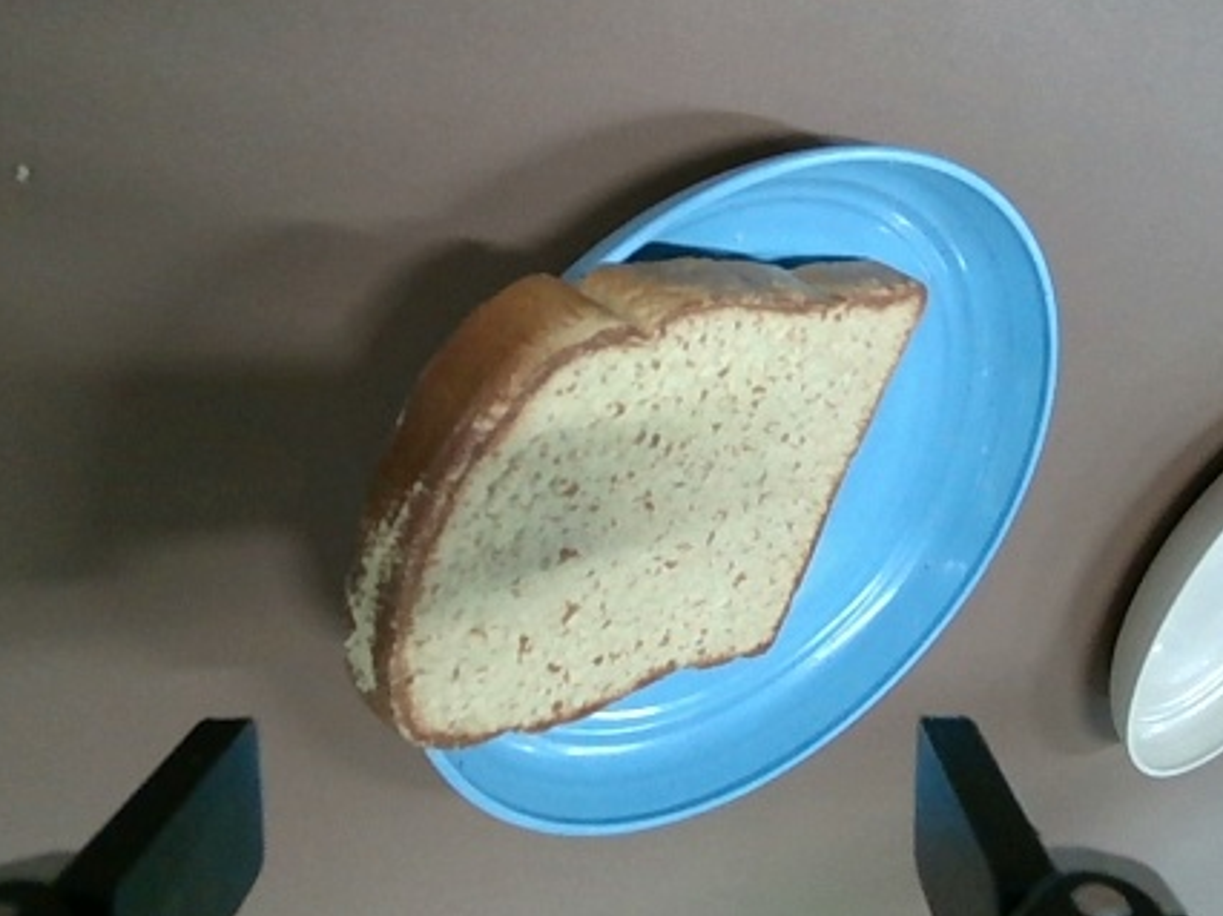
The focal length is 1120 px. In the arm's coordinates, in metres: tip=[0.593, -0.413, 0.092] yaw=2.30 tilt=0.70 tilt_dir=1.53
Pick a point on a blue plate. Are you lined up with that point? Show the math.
Blue plate: pixel (971, 397)
Going straight down, the gripper lands at: (459, 543)
Gap right in the image ≈ 0.171 m
Gap up in the image ≈ -0.056 m (measured parallel to the ground, though from here the point appears above the landing spot)
Image right, in the arm's axes = (cos(yaw), sin(yaw)) = (cos(2.30), sin(2.30)) = (-0.666, 0.746)
Image up, in the arm's axes = (-sin(yaw), cos(yaw)) = (-0.746, -0.666)
Move = gap right * image right + gap up * image up = 0.171 * (-0.666, 0.746) + (-0.056) * (-0.746, -0.666) = (-0.072, 0.165) m
Target = tip + move = (0.593, -0.413) + (-0.072, 0.165) = (0.521, -0.248) m
Length of the move = sqrt((-0.072)^2 + 0.165^2) = 0.180 m
Lined up (within 0.02 m)? 0.180 >= 0.02, so no
